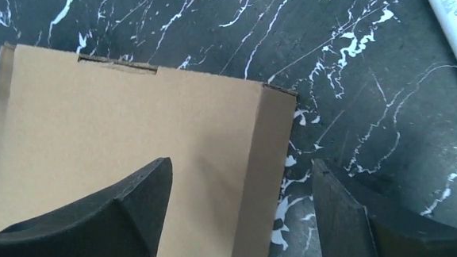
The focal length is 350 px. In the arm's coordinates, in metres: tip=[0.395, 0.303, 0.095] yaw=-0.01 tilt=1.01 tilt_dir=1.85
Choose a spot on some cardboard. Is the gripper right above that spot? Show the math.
Cardboard: pixel (94, 114)
Where the gripper would land: (255, 164)
Gap right in the image ≈ -0.096 m
Gap up in the image ≈ 0.028 m
Image right, in the arm's axes = (cos(yaw), sin(yaw)) = (cos(-0.01), sin(-0.01)) = (1.000, -0.010)
Image up, in the arm's axes = (-sin(yaw), cos(yaw)) = (0.010, 1.000)
Move = gap right × image right + gap up × image up = -0.096 × (1.000, -0.010) + 0.028 × (0.010, 1.000) = (-0.096, 0.029) m
Goal = tip + move = (0.395, 0.303) + (-0.096, 0.029) = (0.299, 0.332) m
Length of the move = √((-0.096)² + 0.029²) = 0.100 m
Lined up (within 0.02 m)? 0.100 ≥ 0.02, so no
